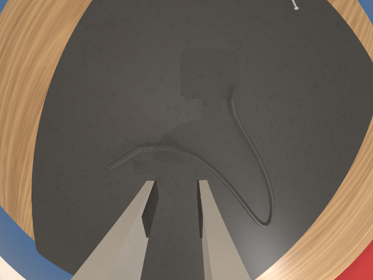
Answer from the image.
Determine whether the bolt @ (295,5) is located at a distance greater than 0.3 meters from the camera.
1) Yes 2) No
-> 2
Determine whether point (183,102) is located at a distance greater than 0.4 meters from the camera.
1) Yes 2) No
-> 2
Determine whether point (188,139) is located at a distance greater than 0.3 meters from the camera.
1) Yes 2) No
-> 2
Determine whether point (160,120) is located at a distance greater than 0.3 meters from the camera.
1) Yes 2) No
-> 2
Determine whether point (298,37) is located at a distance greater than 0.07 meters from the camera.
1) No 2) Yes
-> 2
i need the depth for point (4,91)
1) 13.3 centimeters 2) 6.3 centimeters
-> 1
